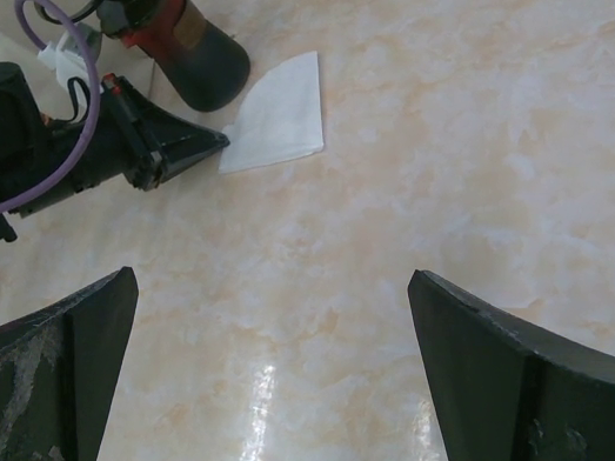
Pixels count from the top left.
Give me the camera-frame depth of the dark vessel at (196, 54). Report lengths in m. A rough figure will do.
roughly 0.45 m
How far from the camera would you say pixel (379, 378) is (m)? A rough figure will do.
roughly 0.34 m
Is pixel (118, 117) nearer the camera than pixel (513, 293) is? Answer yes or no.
no
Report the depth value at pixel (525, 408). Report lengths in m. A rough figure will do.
roughly 0.08 m
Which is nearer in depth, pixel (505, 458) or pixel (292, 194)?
pixel (505, 458)
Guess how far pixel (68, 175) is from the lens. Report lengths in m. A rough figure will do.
roughly 0.38 m
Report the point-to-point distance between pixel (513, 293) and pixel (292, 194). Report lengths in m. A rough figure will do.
roughly 0.20 m
